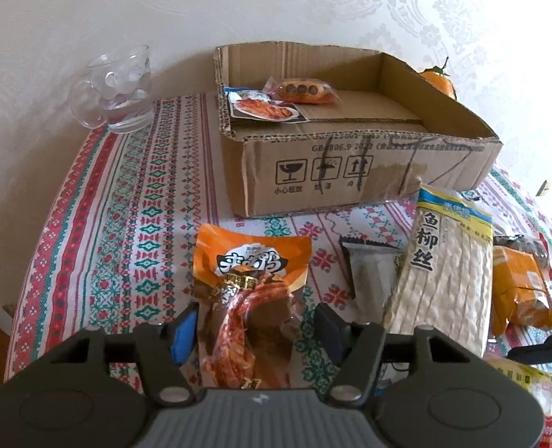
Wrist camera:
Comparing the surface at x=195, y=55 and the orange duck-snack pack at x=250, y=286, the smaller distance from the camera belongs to the orange duck-snack pack at x=250, y=286.
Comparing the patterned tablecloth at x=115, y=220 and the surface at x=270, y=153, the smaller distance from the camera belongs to the surface at x=270, y=153.
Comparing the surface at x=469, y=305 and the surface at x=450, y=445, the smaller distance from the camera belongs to the surface at x=450, y=445.
